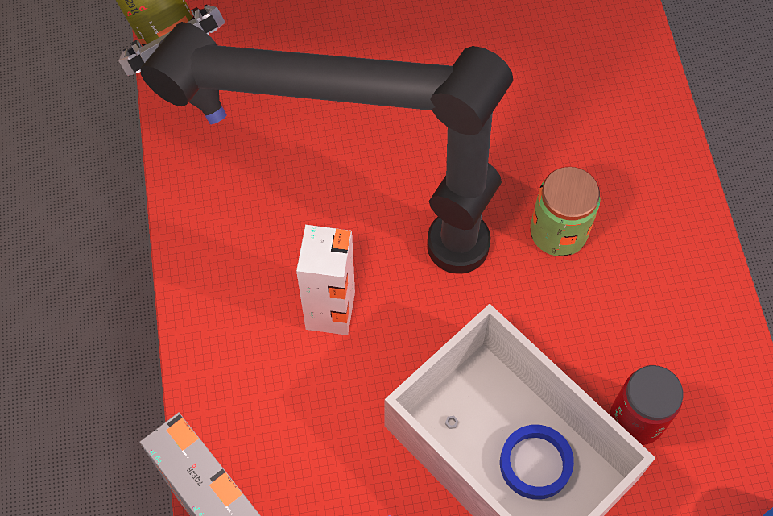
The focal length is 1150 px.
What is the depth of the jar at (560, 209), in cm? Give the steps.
Physical size: about 8.5 cm
Endpoints: (536, 202), (593, 220)
Size in the image = sqrt((593 - 536)^2 + (220 - 202)^2) = 60 px
Distance = focal length * physical size / size in the image = 1150 * 8.5 / 60 = 162.9 cm
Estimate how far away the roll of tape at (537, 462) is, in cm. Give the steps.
Physical size: about 9.8 cm
Endpoints: (504, 445), (569, 478)
Size in the image = sqrt((569 - 504)^2 + (478 - 445)^2) = 73 px
Distance = focal length * physical size / size in the image = 1150 * 9.8 / 73 = 154.4 cm
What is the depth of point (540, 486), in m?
1.598
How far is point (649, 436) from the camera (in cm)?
158.4
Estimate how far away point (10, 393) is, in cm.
255.8
